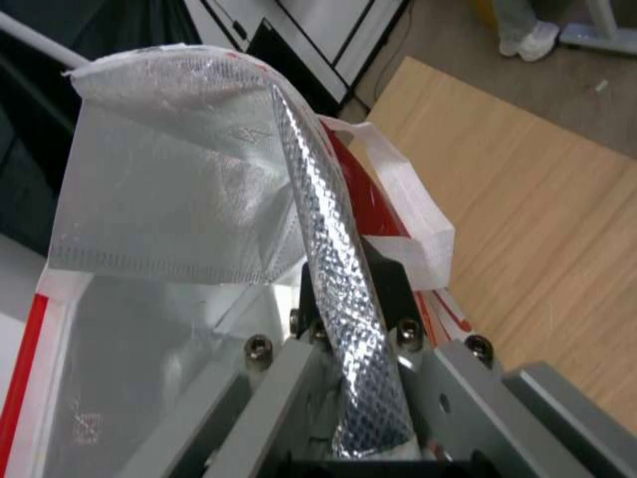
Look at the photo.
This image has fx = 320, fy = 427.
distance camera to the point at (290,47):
246 cm
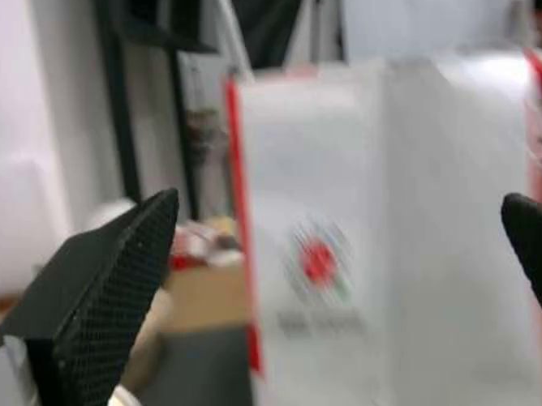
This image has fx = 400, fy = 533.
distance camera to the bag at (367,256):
25 cm
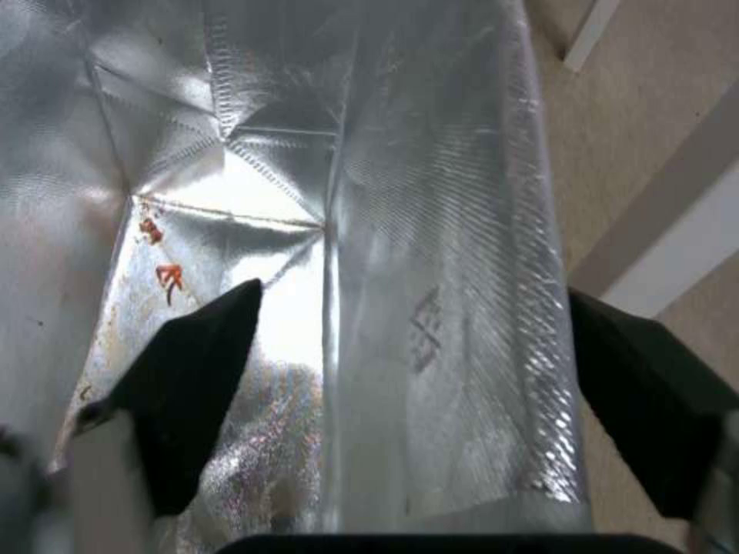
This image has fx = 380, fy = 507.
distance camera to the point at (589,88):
61 cm
